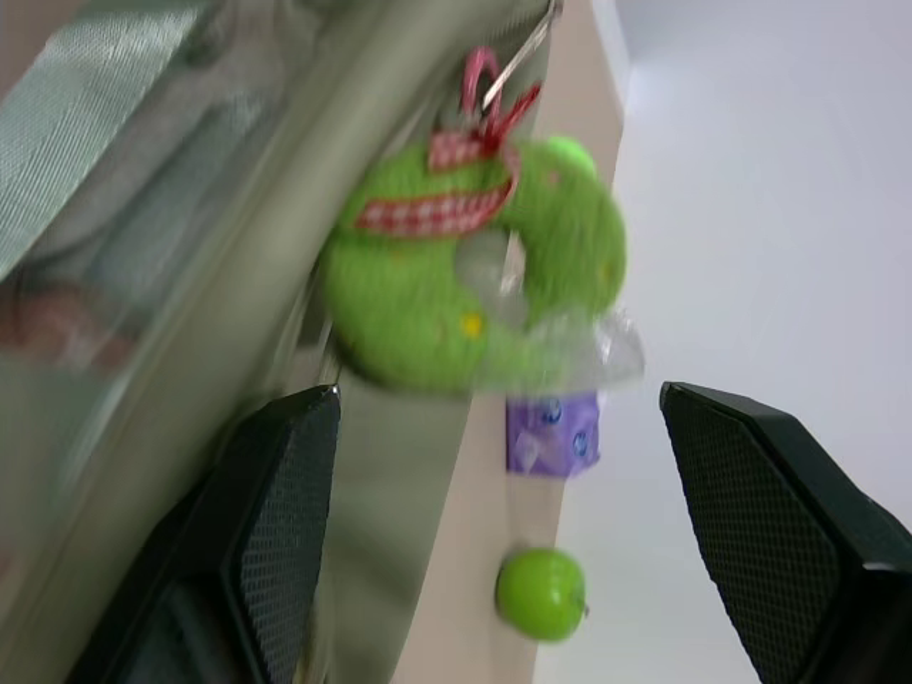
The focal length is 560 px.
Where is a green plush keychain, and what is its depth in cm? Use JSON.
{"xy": [409, 324], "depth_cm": 11.1}
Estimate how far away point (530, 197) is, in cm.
12.2
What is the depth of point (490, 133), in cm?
11.8
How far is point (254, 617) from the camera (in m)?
0.061
